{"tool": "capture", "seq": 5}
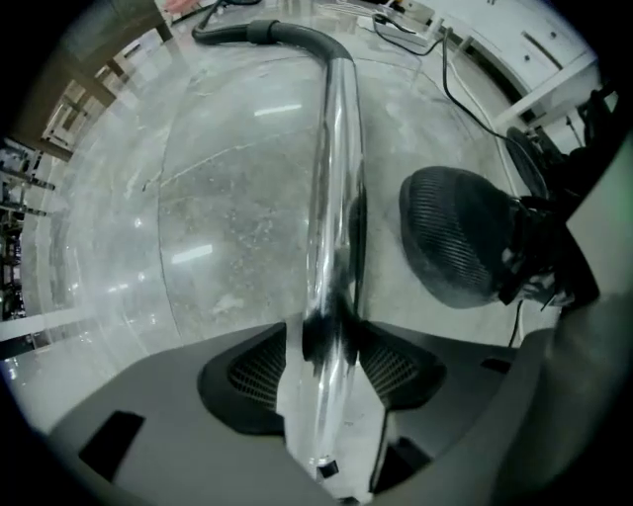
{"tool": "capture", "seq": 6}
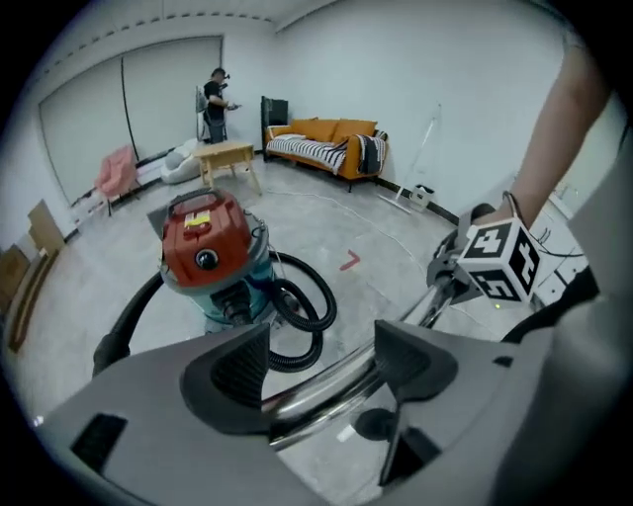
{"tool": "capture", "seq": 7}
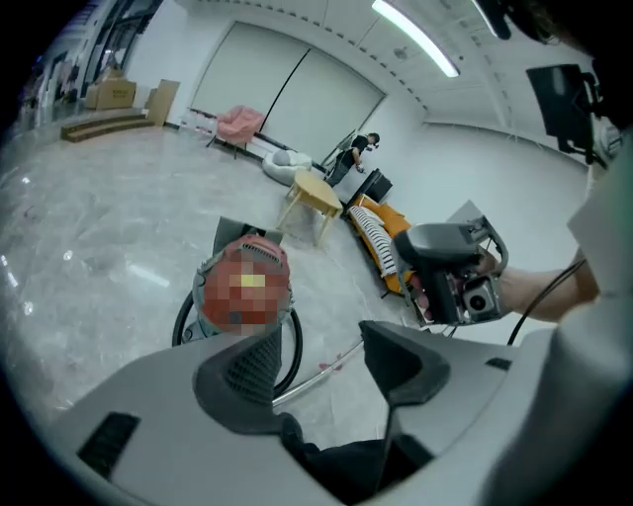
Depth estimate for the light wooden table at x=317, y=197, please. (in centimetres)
Approximately 116.1 cm.
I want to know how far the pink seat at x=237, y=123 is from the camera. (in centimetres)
Around 189.0 cm.
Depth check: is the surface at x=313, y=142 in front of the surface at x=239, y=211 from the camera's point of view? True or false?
false
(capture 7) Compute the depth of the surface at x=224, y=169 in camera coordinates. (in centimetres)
Depth: 164.2 cm.
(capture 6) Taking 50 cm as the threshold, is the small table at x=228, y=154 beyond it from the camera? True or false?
true
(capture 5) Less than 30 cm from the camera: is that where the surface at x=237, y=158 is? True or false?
true
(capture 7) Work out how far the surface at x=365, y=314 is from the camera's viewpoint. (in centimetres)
Close to 116.5 cm.
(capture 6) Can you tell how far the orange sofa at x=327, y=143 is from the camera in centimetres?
That's 141.6 cm.
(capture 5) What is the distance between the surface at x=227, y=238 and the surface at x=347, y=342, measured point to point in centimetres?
Around 10.9 cm, point to point.
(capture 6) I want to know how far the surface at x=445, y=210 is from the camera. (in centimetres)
Approximately 132.8 cm.
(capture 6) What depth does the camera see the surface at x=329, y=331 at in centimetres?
About 54.6 cm.
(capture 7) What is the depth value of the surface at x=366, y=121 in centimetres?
Around 238.1 cm.
